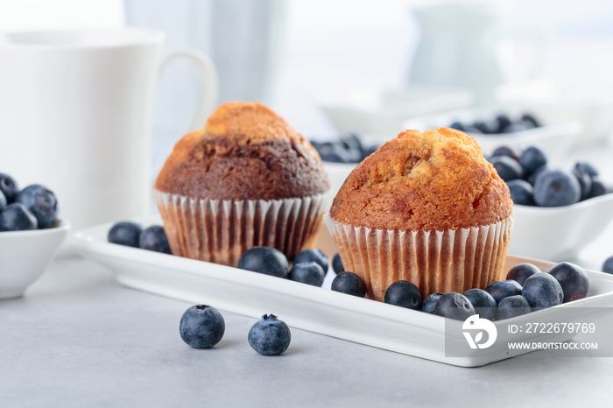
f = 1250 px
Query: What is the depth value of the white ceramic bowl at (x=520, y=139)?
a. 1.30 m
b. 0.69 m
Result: b.
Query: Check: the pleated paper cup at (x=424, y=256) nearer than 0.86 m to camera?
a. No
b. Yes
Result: b.
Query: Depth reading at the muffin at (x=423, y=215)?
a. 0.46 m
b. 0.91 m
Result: a.
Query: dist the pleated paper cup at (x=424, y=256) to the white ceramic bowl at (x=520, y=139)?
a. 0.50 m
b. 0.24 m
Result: b.
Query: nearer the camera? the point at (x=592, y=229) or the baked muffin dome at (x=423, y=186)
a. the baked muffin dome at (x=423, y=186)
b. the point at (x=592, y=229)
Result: a.
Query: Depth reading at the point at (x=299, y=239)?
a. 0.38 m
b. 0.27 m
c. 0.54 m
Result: c.
